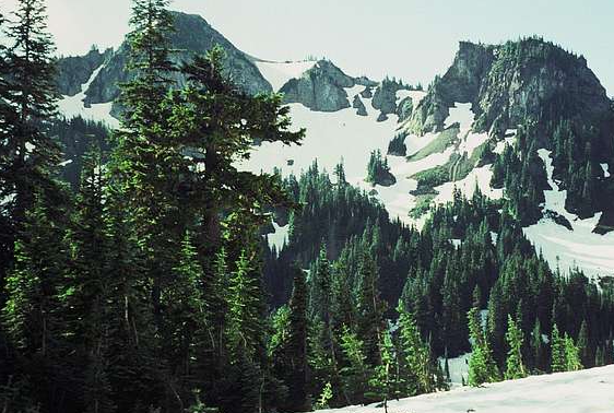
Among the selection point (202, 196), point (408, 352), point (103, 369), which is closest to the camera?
point (103, 369)

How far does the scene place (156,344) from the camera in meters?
28.7

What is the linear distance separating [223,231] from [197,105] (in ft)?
21.9

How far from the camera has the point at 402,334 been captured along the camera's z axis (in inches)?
2516

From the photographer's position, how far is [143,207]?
31.5 meters

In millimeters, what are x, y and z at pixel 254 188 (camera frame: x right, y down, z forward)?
(-2500, -812, 30230)

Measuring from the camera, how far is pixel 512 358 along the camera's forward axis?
257 ft

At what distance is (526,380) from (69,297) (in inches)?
855

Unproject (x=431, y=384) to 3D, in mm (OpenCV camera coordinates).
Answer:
(13251, 19056, 68108)

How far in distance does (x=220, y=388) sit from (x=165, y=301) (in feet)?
18.5

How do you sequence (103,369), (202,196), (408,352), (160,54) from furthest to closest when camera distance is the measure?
1. (408,352)
2. (160,54)
3. (202,196)
4. (103,369)

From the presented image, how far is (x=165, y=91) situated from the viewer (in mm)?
35158

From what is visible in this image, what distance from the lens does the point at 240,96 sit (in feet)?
101

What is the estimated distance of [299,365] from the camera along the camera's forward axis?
38.4 m

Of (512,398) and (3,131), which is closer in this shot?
(512,398)

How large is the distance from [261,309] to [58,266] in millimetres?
11234

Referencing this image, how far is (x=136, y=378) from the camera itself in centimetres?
2635

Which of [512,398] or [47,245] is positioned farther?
[47,245]

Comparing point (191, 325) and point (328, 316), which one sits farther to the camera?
point (328, 316)

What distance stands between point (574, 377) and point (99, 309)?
21.3 metres

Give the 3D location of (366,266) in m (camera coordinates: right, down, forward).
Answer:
(5.37, 5.46, 58.38)

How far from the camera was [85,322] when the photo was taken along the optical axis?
28.4m

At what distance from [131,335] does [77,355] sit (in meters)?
2.41
